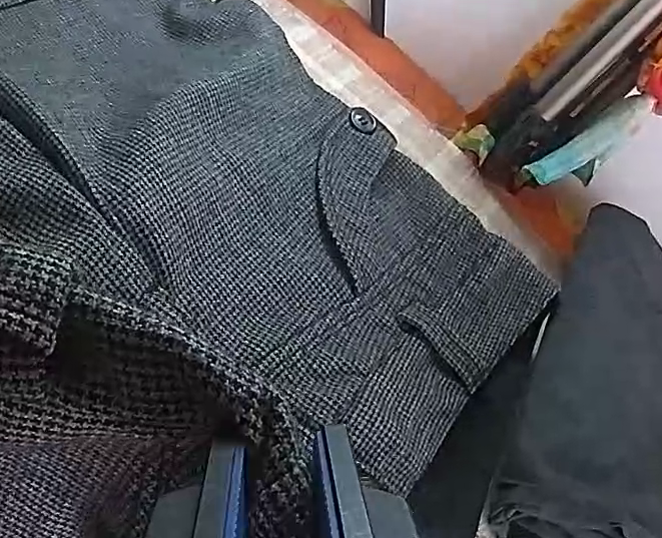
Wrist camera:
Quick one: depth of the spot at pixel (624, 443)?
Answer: It's 28.9 cm away.
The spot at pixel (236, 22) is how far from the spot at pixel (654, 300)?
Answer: Around 33.5 cm, point to point.
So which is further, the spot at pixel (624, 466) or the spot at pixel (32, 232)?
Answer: The spot at pixel (624, 466), I'd say.
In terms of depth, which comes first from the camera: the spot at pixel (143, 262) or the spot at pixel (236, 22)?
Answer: The spot at pixel (143, 262), I think.
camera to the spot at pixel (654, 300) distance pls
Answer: 39.1 cm from the camera.
